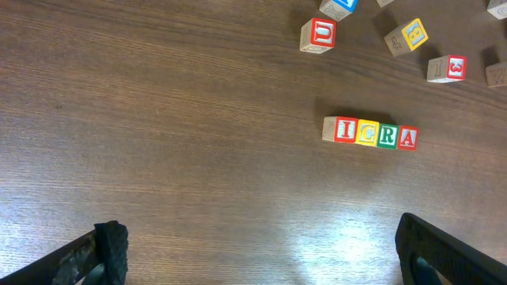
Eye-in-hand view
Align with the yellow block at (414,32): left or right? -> The yellow block at (414,32) lies to the gripper's right.
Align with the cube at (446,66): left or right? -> The cube at (446,66) lies to the gripper's right.
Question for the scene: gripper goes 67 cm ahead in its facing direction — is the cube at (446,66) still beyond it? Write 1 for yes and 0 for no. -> 0
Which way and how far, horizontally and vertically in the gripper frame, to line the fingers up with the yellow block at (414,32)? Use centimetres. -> The alignment correction needed for the yellow block at (414,32) in the tool frame is 20.0 cm right and 5.7 cm up.
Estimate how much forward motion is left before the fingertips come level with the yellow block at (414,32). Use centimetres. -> The approach-axis offset between the TCP and the yellow block at (414,32) is 27.5 cm.
